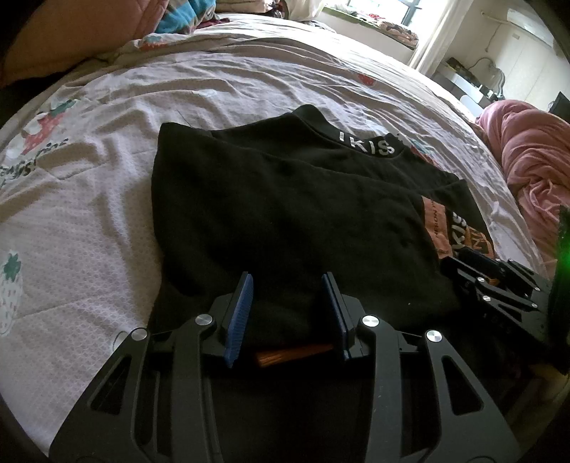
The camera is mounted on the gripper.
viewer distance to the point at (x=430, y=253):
15.8 centimeters
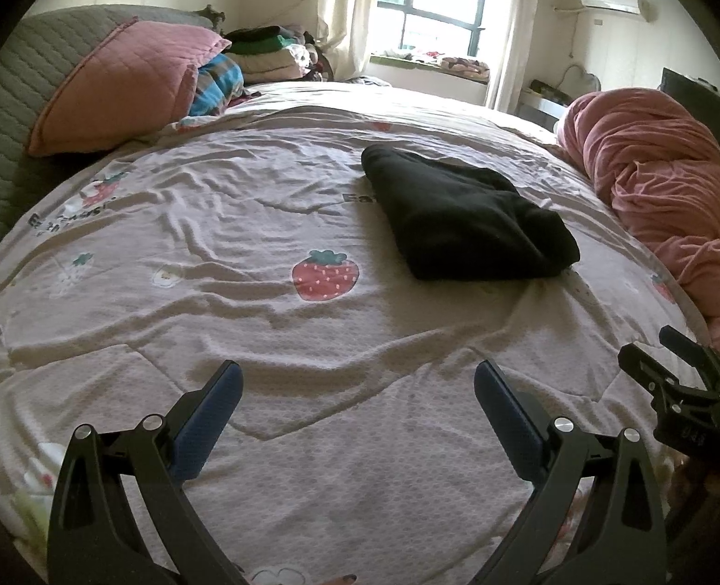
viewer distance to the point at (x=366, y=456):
13.5 centimeters
